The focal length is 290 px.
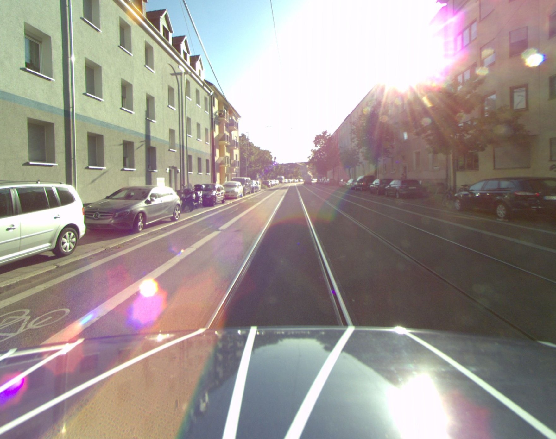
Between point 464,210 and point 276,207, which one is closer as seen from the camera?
point 464,210

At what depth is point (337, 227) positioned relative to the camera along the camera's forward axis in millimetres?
10045

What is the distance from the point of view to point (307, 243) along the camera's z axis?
7.71 metres

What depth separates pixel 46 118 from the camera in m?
8.95

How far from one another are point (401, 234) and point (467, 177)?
14410 millimetres

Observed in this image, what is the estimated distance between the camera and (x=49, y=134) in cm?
927

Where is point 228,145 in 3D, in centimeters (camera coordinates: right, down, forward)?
(-685, -1008, 3772)

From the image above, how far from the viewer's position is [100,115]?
11.7 m

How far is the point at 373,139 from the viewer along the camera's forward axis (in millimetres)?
29628

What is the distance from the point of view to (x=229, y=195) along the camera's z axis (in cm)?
2334

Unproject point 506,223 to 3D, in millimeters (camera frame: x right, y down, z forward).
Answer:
(7863, 70, 10850)

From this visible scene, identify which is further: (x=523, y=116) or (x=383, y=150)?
(x=383, y=150)

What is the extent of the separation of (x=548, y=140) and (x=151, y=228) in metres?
17.5

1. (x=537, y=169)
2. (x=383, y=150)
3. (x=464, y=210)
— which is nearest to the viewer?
(x=464, y=210)

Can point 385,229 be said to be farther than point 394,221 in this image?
No

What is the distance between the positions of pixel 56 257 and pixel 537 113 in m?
19.3

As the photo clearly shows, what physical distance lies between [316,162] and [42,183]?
73.7 m

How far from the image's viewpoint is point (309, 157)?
3030 inches

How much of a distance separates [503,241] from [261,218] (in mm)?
8003

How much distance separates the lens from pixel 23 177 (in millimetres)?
8319

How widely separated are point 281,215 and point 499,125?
10572 millimetres

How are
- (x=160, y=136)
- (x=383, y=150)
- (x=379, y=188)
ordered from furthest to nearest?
1. (x=383, y=150)
2. (x=379, y=188)
3. (x=160, y=136)

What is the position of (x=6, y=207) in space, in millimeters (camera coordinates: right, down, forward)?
(-4816, -196, 4725)
